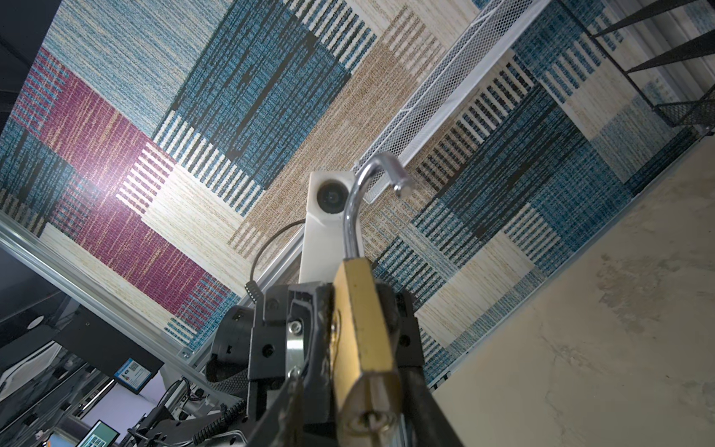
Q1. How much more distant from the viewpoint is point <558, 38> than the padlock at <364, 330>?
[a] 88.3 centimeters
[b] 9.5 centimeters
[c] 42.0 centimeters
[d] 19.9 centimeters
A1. c

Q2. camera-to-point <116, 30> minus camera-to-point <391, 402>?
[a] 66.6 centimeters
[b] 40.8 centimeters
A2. b

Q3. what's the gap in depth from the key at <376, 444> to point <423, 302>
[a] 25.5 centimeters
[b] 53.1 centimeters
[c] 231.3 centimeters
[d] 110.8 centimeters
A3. b

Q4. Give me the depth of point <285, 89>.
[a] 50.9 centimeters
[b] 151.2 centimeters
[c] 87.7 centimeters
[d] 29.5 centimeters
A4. a

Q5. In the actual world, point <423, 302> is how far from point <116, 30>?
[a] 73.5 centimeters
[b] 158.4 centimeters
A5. a

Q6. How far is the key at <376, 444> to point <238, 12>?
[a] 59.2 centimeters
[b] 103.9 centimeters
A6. a

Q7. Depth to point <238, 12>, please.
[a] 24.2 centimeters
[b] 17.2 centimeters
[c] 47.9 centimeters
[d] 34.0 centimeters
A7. c

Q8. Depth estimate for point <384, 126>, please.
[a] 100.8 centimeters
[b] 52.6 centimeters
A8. b

